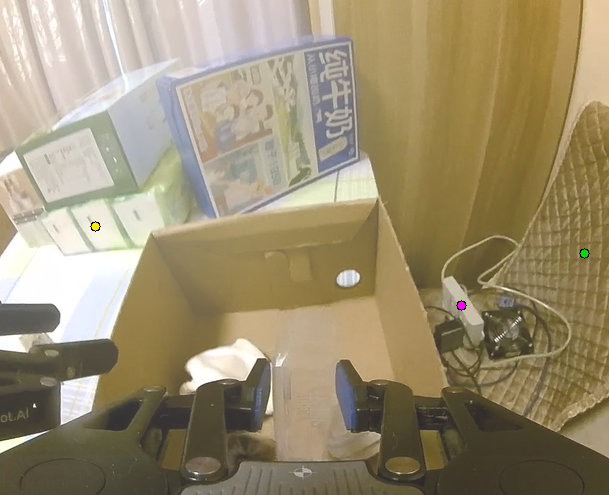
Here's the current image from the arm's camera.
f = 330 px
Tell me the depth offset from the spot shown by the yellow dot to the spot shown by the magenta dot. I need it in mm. 173mm
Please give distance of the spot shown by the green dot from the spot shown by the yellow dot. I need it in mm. 843mm
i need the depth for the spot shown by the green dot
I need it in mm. 471mm
